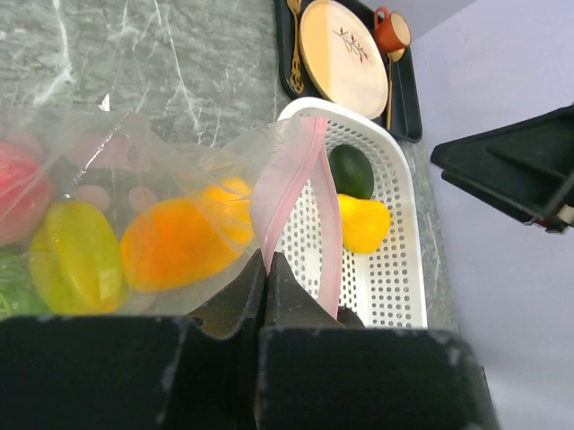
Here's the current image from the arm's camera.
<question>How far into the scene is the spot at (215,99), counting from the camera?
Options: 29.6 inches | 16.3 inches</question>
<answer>16.3 inches</answer>
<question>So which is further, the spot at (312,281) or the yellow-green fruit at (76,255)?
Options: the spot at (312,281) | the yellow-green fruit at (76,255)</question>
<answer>the spot at (312,281)</answer>
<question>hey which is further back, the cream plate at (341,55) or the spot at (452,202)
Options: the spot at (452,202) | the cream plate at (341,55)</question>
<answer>the spot at (452,202)</answer>
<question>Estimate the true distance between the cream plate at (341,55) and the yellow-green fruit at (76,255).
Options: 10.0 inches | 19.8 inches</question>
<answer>19.8 inches</answer>
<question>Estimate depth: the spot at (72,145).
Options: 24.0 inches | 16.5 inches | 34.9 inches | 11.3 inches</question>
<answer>11.3 inches</answer>
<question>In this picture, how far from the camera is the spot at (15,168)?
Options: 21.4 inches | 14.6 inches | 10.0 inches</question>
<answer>10.0 inches</answer>
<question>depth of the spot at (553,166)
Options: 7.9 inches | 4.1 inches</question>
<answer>7.9 inches</answer>
